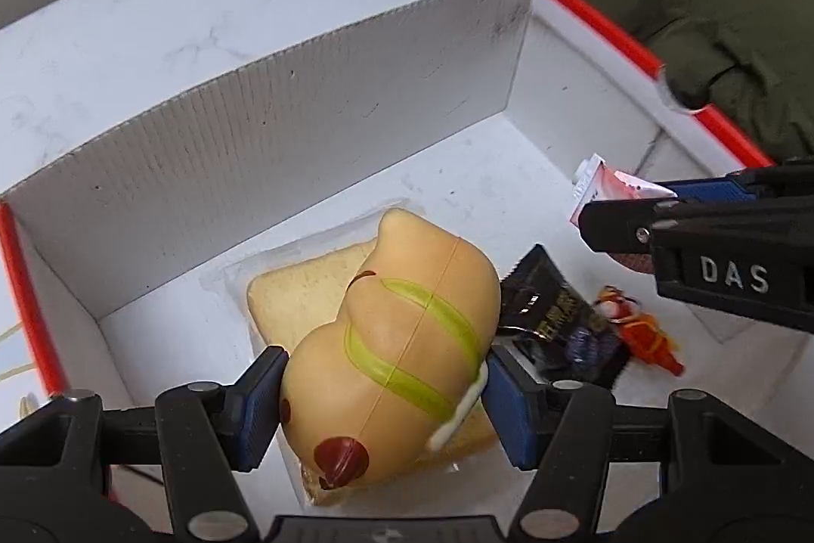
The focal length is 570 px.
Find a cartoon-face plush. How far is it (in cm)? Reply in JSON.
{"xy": [376, 389], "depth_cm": 12.1}
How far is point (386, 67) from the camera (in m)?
0.260
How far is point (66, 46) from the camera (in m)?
0.383
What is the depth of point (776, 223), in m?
0.105
